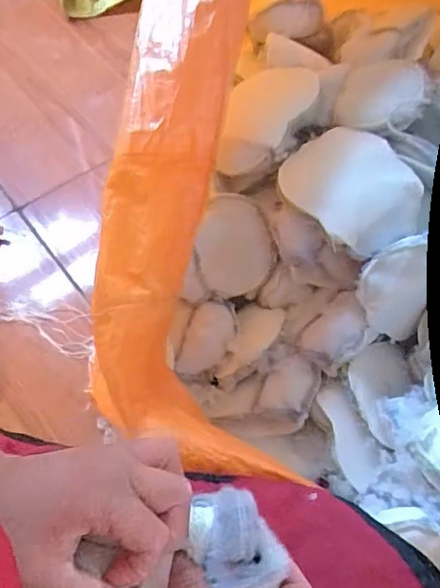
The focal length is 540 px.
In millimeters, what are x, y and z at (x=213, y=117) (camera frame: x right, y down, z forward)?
(-7, -186, 573)

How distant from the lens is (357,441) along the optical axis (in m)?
0.675

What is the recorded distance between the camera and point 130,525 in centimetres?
27.6

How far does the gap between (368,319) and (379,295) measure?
1.84 inches

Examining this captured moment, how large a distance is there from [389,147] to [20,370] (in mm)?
640

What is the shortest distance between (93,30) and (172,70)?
0.861 metres

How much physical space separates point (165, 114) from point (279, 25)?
0.438 metres

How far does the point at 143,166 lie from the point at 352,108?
0.336 m

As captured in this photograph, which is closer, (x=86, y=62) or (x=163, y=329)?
(x=163, y=329)

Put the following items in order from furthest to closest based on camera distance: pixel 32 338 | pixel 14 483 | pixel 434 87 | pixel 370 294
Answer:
pixel 32 338 → pixel 434 87 → pixel 370 294 → pixel 14 483

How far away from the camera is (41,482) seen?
0.940 feet

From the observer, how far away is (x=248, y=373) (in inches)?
29.34

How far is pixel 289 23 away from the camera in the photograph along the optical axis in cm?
89.9

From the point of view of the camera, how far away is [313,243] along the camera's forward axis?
0.696 metres

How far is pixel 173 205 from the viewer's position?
572 mm

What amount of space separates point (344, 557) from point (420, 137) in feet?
1.767

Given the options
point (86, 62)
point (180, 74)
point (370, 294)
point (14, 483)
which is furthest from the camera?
point (86, 62)

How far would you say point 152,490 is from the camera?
0.297m

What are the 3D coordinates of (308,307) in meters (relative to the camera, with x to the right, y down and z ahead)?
(0.123, 0.019, 0.744)

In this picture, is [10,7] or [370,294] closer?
[370,294]

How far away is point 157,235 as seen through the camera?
0.560 meters

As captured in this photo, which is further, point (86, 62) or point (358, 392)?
point (86, 62)

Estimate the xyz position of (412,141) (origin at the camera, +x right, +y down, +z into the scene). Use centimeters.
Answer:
(24.8, -19.6, 70.1)
